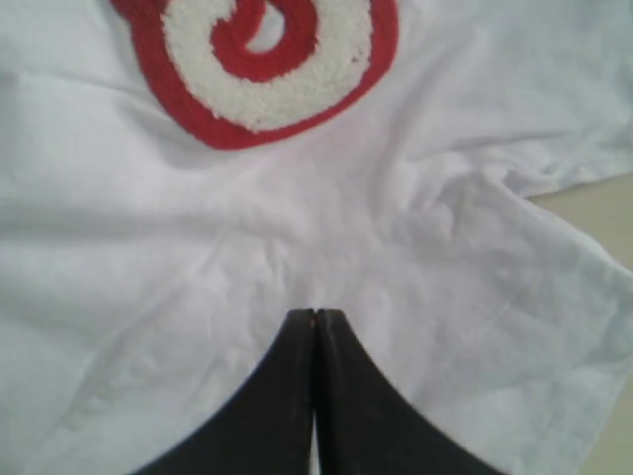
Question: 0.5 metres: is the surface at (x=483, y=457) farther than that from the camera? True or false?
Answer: false

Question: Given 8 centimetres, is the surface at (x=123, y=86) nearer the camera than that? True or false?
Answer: false

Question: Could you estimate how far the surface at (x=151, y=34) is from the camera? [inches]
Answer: Close to 7.4 inches.

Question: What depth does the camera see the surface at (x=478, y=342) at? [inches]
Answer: 8.2 inches or so.

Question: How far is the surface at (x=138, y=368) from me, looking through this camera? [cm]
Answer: 19.7 centimetres or so.

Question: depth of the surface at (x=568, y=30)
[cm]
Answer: I'd estimate 20.3 centimetres.

